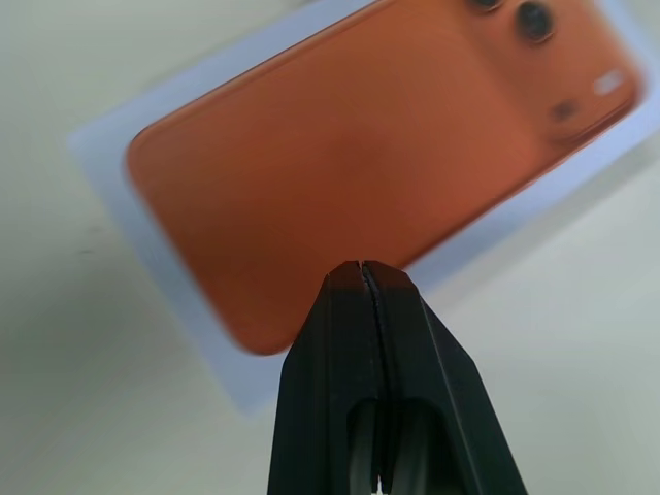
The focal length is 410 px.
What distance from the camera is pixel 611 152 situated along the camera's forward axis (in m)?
0.135

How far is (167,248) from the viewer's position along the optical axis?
101mm

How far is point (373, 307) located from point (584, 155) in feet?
0.333

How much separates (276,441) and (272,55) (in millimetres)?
109

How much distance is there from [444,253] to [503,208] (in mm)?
26

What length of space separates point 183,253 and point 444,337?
0.211ft

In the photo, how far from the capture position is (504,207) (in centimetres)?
12.3

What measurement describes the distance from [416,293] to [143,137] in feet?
0.267

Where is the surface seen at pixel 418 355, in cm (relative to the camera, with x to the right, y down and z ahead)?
(1.5, 1.7, 6.4)

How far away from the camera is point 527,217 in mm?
128

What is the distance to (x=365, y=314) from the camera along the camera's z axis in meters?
0.071

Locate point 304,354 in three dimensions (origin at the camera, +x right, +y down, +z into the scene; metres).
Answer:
(-0.003, 0.017, 0.066)

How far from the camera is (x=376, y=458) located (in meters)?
0.063

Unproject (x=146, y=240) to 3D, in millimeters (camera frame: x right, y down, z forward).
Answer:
(-46, -2, 105)

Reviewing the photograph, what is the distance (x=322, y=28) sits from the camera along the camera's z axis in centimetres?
12.4

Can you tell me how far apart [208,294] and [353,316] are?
0.139 ft

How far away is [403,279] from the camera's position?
80mm

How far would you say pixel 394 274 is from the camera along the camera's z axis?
0.083m
